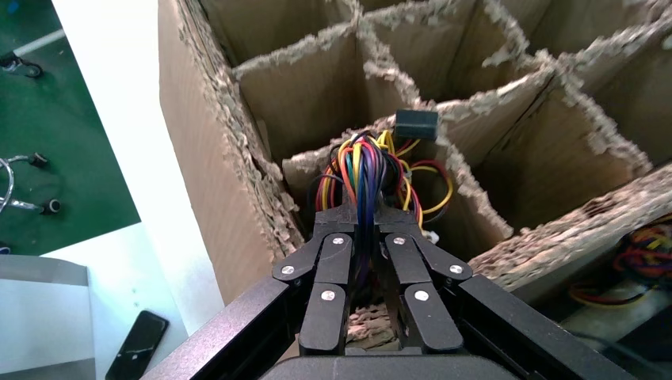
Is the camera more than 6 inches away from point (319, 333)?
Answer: no
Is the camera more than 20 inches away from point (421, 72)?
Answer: no
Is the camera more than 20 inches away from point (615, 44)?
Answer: no
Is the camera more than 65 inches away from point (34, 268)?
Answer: no
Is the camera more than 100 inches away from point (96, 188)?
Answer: no
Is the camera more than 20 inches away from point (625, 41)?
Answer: no
